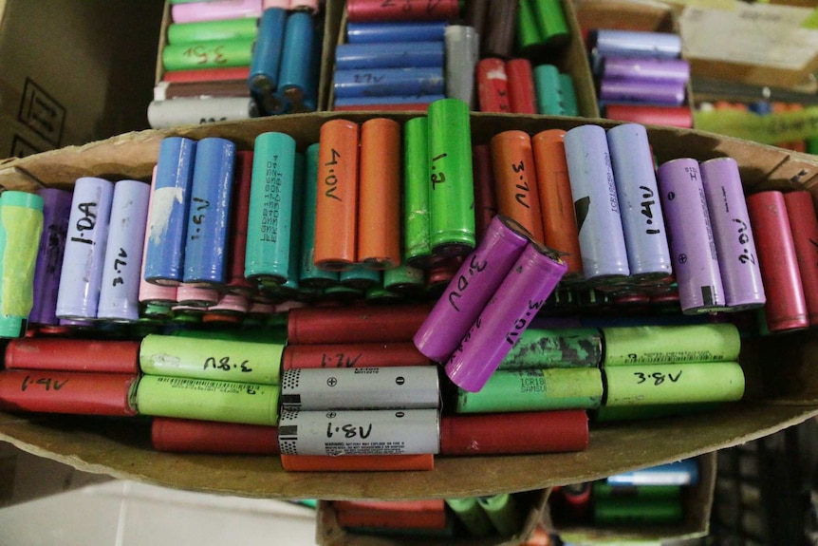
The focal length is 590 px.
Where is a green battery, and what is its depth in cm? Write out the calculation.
Position in the image: (450, 178)
Endpoints: (448, 99), (452, 254)
Size in pixels = √((452 - 448)² + (254 - 99)²) = 155 px
Real size ≈ 6.3 cm
Depth = focal length · real size / size in pixels = 590 · 6.3 / 155 = 24.0 cm
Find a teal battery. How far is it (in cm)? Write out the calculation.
Position in the image: (270, 208)
Endpoints: (265, 282), (276, 132)
Size in pixels = √((276 - 265)² + (282 - 132)²) = 150 px
Real size ≈ 6.4 cm
Depth = focal length · real size / size in pixels = 590 · 6.4 / 150 = 25.2 cm
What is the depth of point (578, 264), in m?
0.24
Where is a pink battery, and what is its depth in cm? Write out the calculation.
Position in the image: (505, 317)
Endpoints: (457, 385), (552, 251)
Size in pixels = √((552 - 457)² + (385 - 251)²) = 164 px
Real size ≈ 6.3 cm
Depth = focal length · real size / size in pixels = 590 · 6.3 / 164 = 22.7 cm
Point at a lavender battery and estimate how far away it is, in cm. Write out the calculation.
Position in the image: (597, 206)
Endpoints: (584, 126), (608, 284)
Size in pixels = √((608 - 584)² + (284 - 126)²) = 160 px
Real size ≈ 6.5 cm
Depth = focal length · real size / size in pixels = 590 · 6.5 / 160 = 24.0 cm
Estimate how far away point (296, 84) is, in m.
0.33
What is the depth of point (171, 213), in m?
0.26
